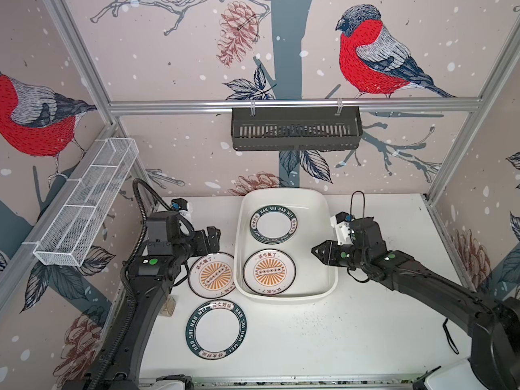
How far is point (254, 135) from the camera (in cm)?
94.5
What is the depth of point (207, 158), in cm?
113.2
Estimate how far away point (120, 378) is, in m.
0.398
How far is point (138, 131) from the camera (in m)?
1.032
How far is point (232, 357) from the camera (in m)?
0.824
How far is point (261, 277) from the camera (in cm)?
97.7
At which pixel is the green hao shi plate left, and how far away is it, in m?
(216, 329), 0.876 m
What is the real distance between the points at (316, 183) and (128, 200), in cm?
74.4
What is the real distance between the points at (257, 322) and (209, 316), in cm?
15.1
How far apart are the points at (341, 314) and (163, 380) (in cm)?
53.0
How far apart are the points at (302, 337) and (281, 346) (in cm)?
6.7
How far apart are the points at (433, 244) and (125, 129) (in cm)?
118.5
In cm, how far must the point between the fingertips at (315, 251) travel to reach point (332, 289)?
12.7
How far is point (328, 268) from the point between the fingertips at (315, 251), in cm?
15.4
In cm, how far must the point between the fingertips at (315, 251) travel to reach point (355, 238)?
19.0
